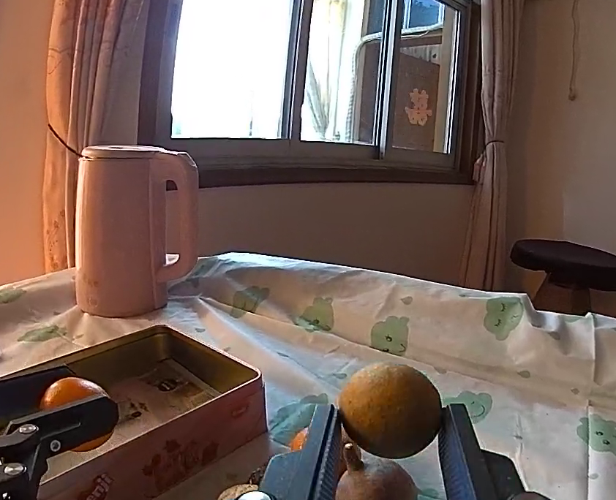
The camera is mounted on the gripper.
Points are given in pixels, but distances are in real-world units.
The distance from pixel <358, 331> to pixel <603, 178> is 226 centimetres.
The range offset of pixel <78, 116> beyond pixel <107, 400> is 83 centimetres.
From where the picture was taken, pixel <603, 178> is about 207 centimetres away.
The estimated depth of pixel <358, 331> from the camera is 49 centimetres.
